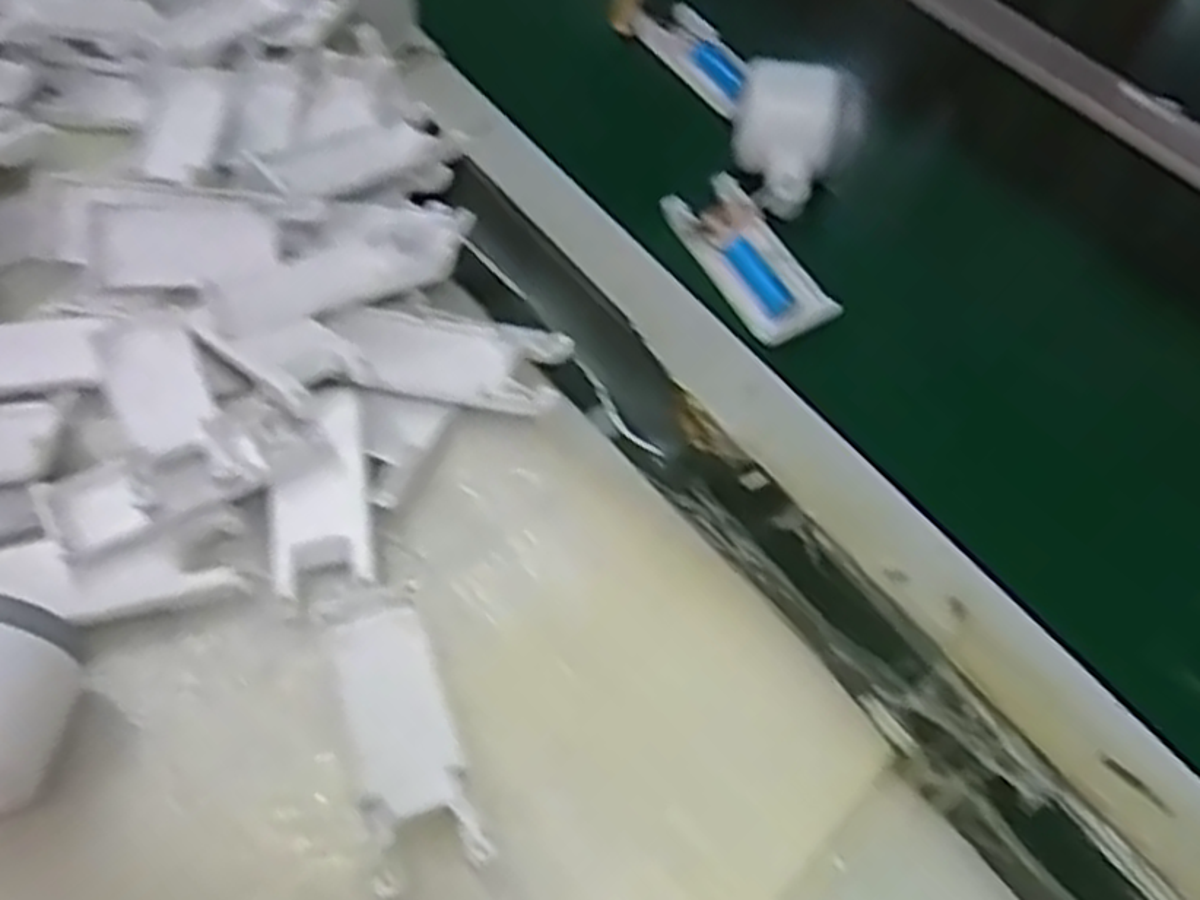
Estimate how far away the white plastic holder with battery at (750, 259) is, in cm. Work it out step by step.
Edges: (672, 194), (793, 338)
Physical size ≈ 9.3 cm
Size in pixels = sqrt((793 - 672)^2 + (338 - 194)^2) = 188 px
Focal length ≈ 1050 px
Depth = focal length * physical size / size in pixels = 1050 * 9.3 / 188 = 51.9 cm
